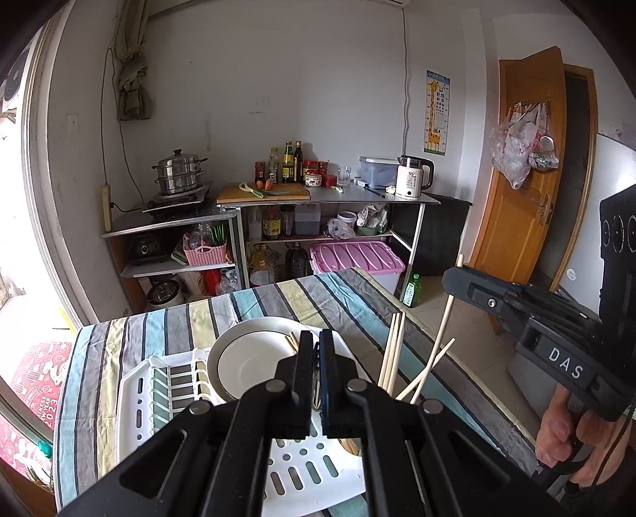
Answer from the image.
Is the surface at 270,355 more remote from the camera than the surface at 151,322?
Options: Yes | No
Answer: No
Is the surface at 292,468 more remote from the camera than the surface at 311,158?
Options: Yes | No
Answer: No
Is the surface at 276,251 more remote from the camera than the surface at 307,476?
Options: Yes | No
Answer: Yes
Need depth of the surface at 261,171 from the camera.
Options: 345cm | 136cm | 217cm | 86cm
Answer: 136cm
